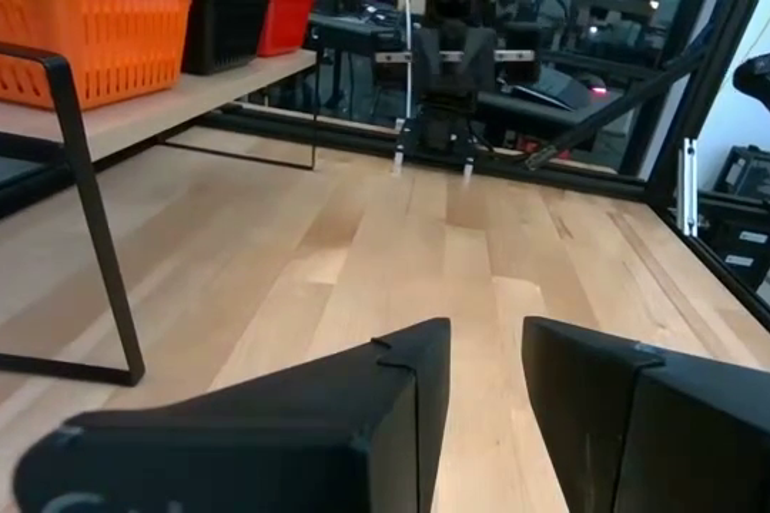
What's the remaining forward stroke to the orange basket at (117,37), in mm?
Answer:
181mm.
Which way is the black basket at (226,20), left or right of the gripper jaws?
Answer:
Left.
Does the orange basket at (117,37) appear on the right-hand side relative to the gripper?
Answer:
No.
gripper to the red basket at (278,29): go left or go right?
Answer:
Left.
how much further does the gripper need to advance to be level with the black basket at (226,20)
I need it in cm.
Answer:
29.2cm.
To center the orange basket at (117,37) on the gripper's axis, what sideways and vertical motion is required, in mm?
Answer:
Left: 190mm; up: 85mm.
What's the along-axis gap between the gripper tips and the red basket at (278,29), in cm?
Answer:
39.9cm.
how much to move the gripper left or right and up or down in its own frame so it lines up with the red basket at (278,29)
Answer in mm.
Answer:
Left: 172mm; up: 116mm.
